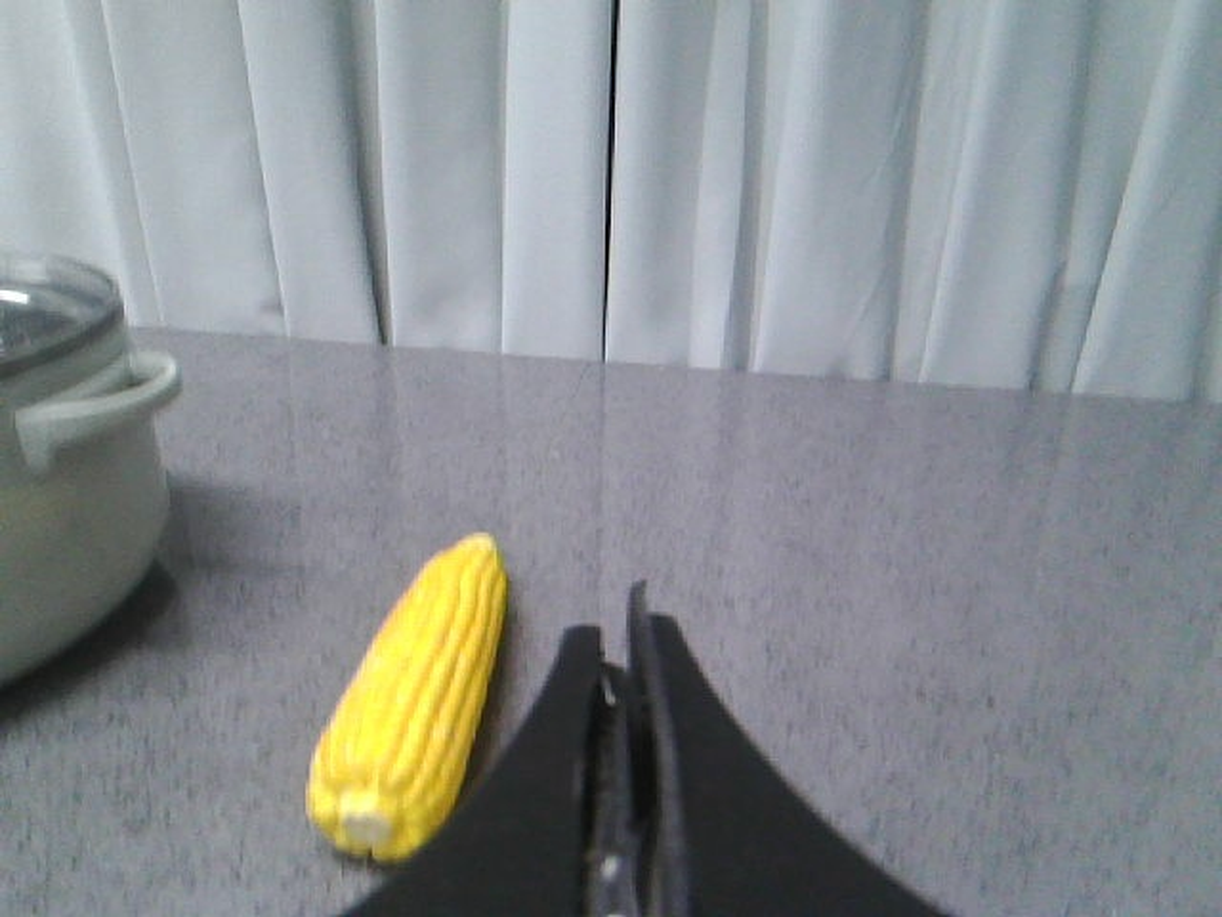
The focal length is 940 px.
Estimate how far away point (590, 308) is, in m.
0.795
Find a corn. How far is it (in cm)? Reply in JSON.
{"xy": [392, 753], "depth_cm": 30.9}
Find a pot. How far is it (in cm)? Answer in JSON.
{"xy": [83, 478], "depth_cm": 38.5}
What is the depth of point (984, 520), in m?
0.562
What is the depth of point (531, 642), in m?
0.437
